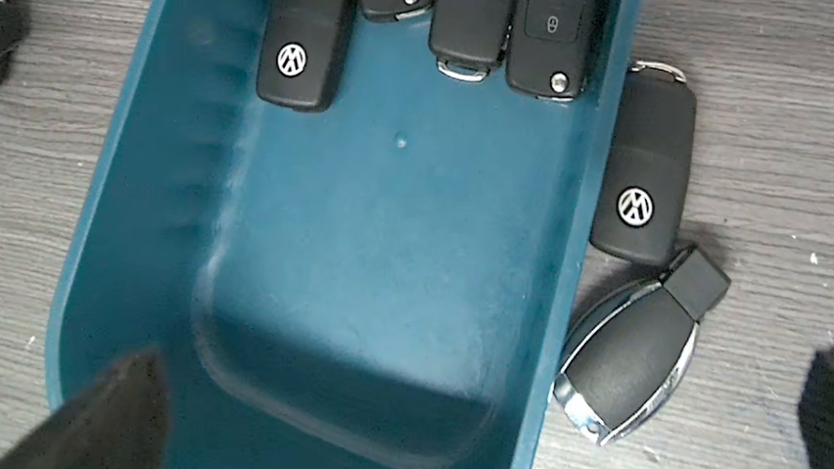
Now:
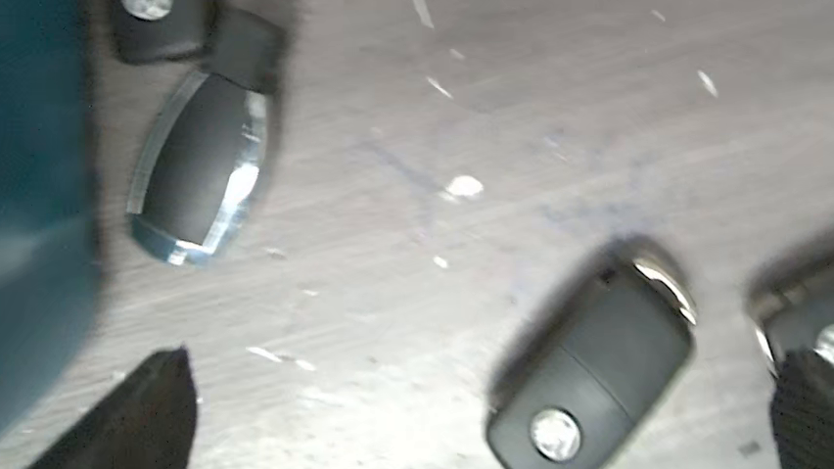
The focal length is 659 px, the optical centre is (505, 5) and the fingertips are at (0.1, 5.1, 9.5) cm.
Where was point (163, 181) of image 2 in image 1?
[591, 353]
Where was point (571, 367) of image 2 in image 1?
out of view
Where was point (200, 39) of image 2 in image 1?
[663, 258]
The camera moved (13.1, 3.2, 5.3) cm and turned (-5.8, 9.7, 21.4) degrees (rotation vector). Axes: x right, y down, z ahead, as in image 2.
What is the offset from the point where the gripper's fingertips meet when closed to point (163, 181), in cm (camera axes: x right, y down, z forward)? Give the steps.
Match in image 1: (591, 353)
Lens distortion: small
Without the rotation = (591, 353) rotated by (5.8, -9.7, -21.4) degrees = (581, 235)
Shift in x = 581 - 163 = 418 px
Pixels from centre = 581 - 505 = 76 px
Depth = (focal length * move right - pixels from centre * move ahead) / shift = (659 * 13.1 - 76 * 5.3) / 418 = (8632.9 - 402.8) / 418 = 8230.1 / 418 = 19.7 cm
Right of the camera: about -10.2 cm
Down from the camera: about 4.9 cm
From the fingertips = (right, down, depth) - fingertips = (-10.2, 4.9, 19.7) - (0.1, 5.1, 9.5) = (-10.3, -0.2, 10.2) cm
Would the fingertips close on that exact spot? no
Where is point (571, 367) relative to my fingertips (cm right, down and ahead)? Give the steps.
Match in image 1: out of view, so can't triangulate
Depth: about 18.6 cm
Right of the camera: about 1.9 cm
Down from the camera: about 9.5 cm
From the fingertips = (right, down, depth) - fingertips = (1.9, 9.5, 18.6) - (0.1, 5.1, 9.5) = (1.8, 4.4, 9.1) cm
Would the fingertips close on that exact spot? no
